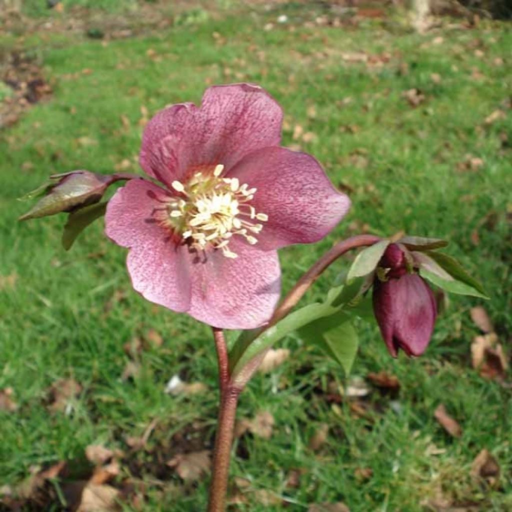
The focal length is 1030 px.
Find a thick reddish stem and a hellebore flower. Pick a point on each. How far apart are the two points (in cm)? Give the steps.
Thick reddish stem: at (317, 273), depth ≈ 28.7 cm
Hellebore flower: at (220, 207), depth ≈ 27.9 cm
Gap in the image plane ≈ 3.2 cm
Depth gap = 28.7 - 27.9 = 0.8 cm
Total distance = sqrt(gap in the image plane^2 + depth gap^2) = sqrt(3.2^2 + 0.8^2) = 3.3 cm
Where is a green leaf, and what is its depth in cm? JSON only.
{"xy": [273, 334], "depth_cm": 28.4}
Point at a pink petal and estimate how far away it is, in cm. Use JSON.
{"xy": [210, 131], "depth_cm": 27.7}
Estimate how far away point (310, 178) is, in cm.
27.9
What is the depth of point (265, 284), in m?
0.281
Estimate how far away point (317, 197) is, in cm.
27.9
